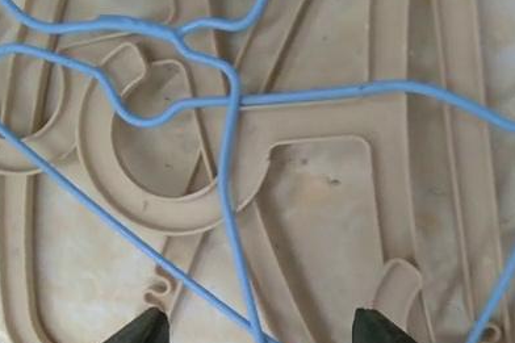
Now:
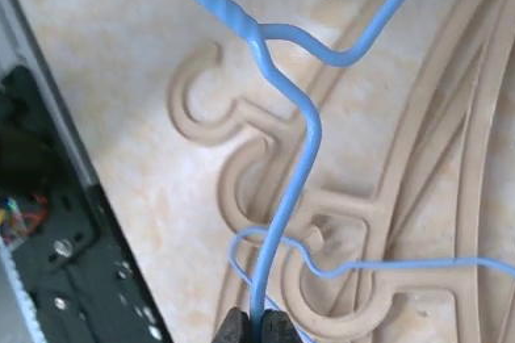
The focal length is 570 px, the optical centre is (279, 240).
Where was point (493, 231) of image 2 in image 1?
[432, 36]
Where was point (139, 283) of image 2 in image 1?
out of view
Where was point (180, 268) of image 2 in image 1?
out of view
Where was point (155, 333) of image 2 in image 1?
out of view
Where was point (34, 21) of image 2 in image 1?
out of view
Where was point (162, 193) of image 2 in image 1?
out of view
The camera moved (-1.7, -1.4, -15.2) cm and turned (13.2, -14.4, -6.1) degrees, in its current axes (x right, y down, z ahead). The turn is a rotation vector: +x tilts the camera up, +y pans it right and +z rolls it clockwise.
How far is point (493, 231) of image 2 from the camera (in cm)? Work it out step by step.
Match in image 1: (432, 36)
Lens distortion: small
Without the rotation = (432, 36) rotated by (-13.2, 14.4, 6.1) degrees = (603, 187)
Disparity in x = 603 - 493 = 110 px
Pixels from centre = 603 - 279 = 324 px
Depth = (focal length * move right - pixels from centre * move ahead) / disparity = (570 * (-1.7) - 324 * (-15.2)) / 110 = (-969 - (-4924.8)) / 110 = 3955.8 / 110 = 36.0 cm
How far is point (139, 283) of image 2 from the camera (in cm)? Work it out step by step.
Match in image 1: out of view, so can't triangulate
Depth ≈ 47.9 cm
